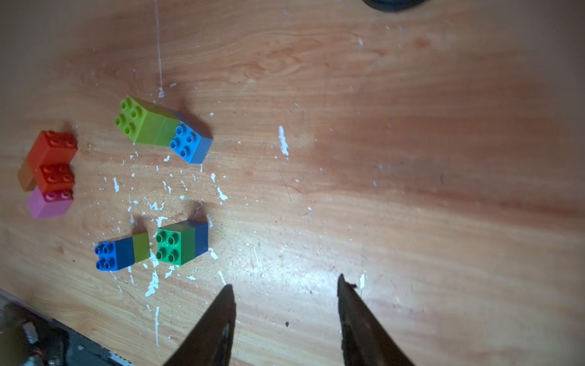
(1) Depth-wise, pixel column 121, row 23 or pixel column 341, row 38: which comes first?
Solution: pixel column 341, row 38
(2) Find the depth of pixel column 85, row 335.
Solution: 36.0 centimetres
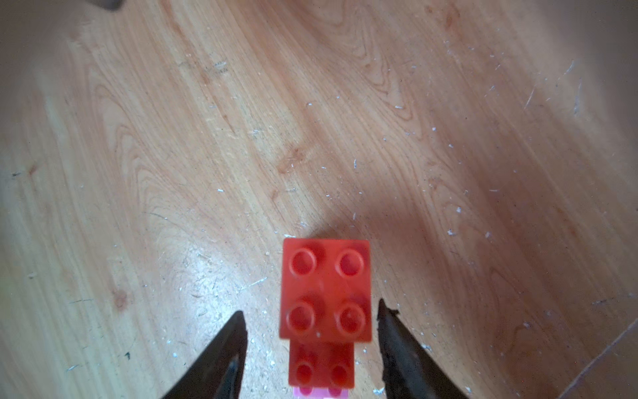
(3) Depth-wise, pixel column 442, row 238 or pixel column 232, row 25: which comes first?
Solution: pixel column 442, row 238
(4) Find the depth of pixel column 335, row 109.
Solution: 18.8 centimetres
